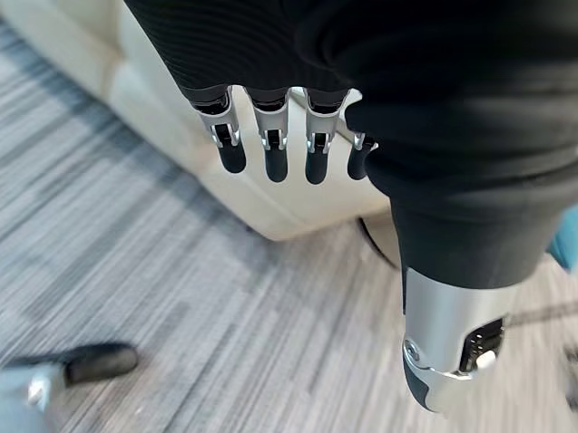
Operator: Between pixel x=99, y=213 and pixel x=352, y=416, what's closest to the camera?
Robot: pixel x=99, y=213
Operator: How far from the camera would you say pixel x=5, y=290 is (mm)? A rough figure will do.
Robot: 452
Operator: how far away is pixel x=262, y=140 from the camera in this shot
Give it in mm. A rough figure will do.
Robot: 174
